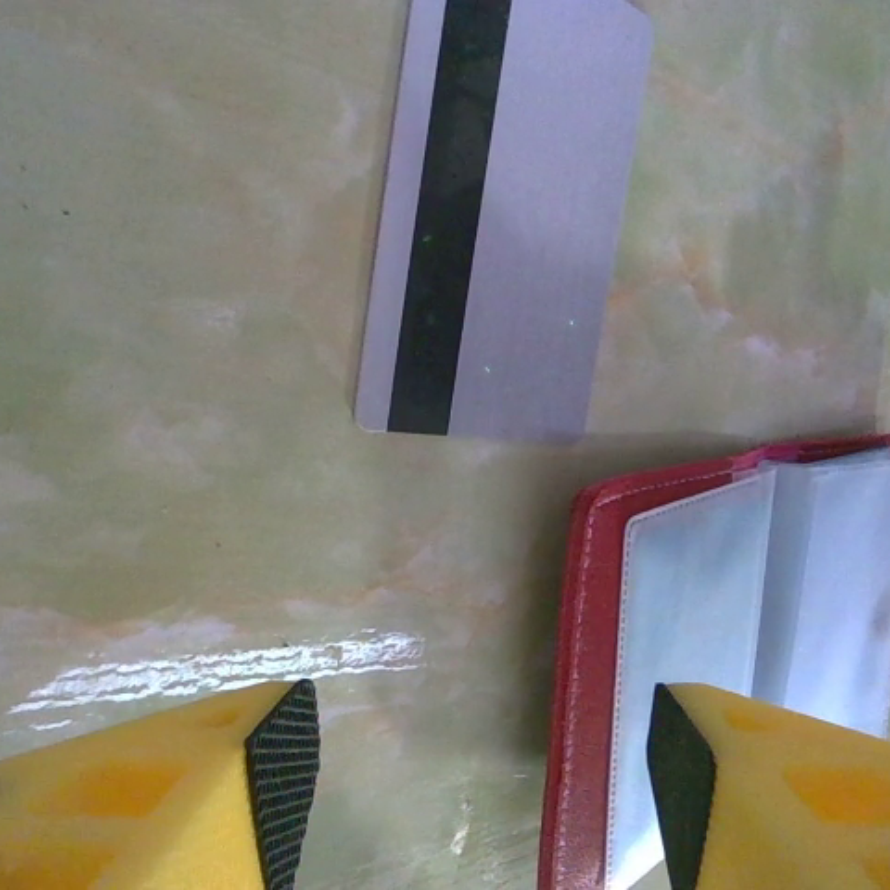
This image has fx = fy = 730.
**Give the fingertip-relative position of the grey credit card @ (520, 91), gripper frame.
Options: right 6 millimetres, then up 64 millimetres, then forward 74 millimetres | right 6 millimetres, then down 64 millimetres, then forward 74 millimetres**
right 6 millimetres, then up 64 millimetres, then forward 74 millimetres

**How far ahead along the tool axis is the wallet from the TCP?
Options: 123 millimetres | 201 millimetres | 75 millimetres | 329 millimetres**
75 millimetres

**what's the side-to-side gap from the fingers to the wallet
Options: left 67 millimetres | right 67 millimetres**
right 67 millimetres

